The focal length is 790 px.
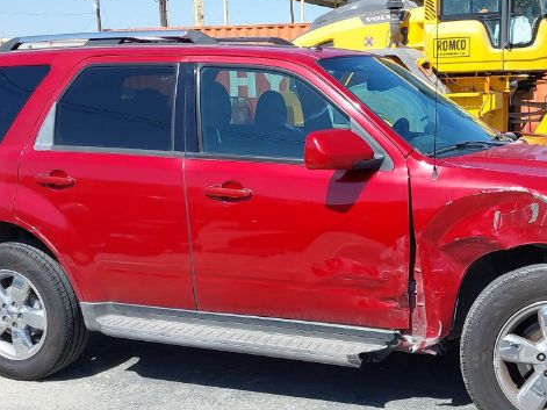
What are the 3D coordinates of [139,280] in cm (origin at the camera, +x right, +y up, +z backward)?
(-75, -42, -452)

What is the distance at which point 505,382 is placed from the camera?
11.9 ft

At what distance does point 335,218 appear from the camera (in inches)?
154

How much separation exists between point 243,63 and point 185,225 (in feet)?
3.13

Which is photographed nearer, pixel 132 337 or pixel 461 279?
pixel 461 279

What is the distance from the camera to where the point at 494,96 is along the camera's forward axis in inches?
362

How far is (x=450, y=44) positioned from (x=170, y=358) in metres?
5.59

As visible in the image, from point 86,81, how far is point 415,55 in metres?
5.58

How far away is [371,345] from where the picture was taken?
3900 mm

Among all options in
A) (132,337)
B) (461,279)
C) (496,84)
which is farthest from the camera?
(496,84)

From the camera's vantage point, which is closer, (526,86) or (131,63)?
(131,63)

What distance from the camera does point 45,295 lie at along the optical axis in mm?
4729

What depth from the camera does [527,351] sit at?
3556 millimetres

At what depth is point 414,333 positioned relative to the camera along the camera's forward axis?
3886 mm

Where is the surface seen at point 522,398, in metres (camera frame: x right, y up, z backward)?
(1.15, -0.90, -3.58)

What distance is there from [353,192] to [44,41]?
2.53m

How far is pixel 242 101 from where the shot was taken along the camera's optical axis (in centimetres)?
440

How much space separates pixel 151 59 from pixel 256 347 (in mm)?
1754

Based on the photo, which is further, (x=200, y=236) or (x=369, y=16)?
(x=369, y=16)

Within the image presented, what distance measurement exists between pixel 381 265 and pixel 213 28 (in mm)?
13631

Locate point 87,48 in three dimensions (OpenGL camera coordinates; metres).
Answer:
(-1.12, 0.95, -4.87)

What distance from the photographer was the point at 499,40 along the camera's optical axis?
888cm

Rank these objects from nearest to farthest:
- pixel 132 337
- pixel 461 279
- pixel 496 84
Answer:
pixel 461 279 → pixel 132 337 → pixel 496 84
